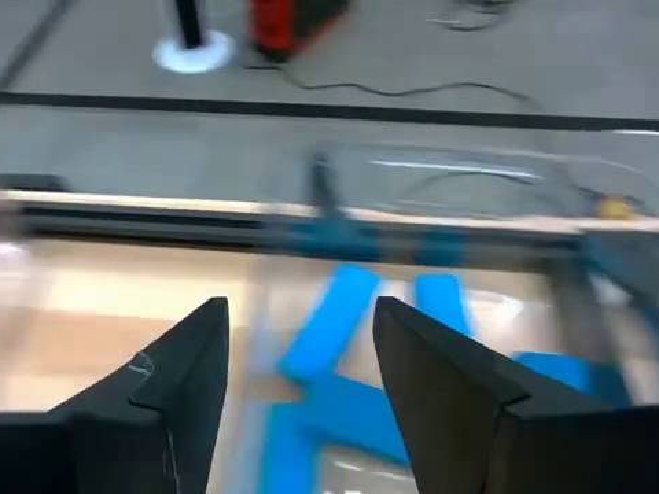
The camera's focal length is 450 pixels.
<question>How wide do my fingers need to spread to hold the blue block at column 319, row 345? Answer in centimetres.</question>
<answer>2.5</answer>
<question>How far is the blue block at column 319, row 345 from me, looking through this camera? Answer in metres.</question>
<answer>0.243</answer>
